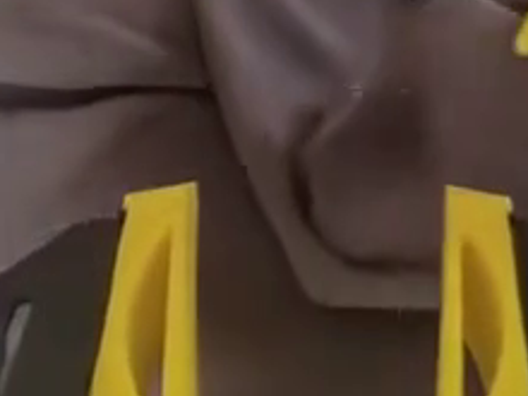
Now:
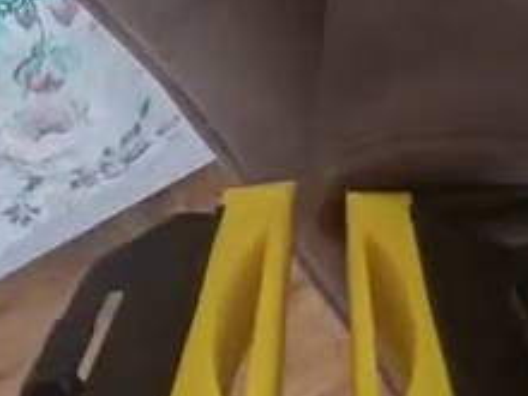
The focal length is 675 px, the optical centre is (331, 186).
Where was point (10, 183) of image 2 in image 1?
out of view
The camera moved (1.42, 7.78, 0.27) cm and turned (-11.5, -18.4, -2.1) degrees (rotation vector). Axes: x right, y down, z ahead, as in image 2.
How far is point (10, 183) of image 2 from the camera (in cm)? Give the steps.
Same point in image 1: out of view, so can't triangulate
Depth by eye ≈ 48.7 cm
